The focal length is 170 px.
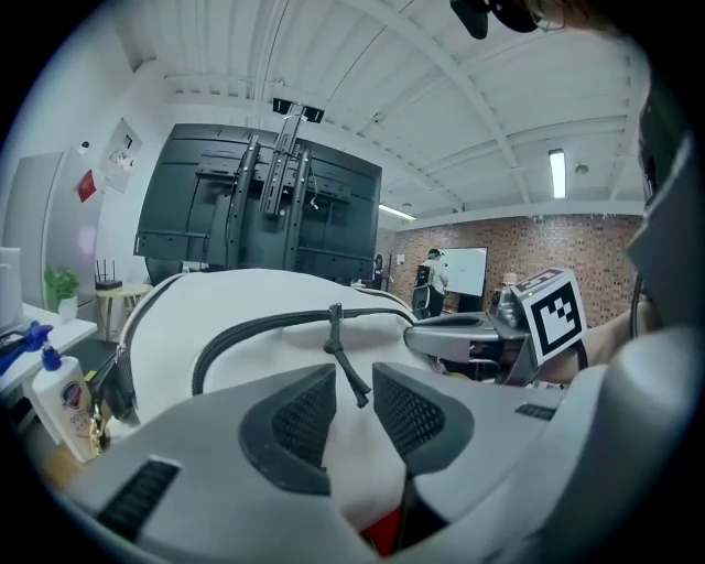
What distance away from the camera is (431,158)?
223.7 cm

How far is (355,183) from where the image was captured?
2.715 ft

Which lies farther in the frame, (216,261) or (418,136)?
(418,136)

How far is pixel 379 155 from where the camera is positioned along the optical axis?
7.332ft

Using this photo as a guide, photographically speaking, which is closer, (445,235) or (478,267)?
(478,267)

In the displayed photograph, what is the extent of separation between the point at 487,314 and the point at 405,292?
5066 mm

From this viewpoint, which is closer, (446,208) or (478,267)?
(478,267)

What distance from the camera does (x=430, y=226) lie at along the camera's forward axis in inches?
176.24

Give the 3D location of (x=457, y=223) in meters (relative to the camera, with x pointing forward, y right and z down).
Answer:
(3.800, 2.760, -1.476)

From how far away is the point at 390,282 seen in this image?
554.1 centimetres

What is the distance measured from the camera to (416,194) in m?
3.593

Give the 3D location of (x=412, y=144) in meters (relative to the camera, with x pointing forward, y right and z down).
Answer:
(2.021, 0.911, -2.034)

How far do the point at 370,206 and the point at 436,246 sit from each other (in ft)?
13.494

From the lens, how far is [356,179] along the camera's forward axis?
831 millimetres

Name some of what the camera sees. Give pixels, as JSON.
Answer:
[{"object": "black pull cord", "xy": [348, 369]}]

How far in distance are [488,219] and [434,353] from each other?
4.503 metres

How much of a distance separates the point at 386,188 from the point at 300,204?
364.7cm

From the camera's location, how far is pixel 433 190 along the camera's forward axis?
2966 mm
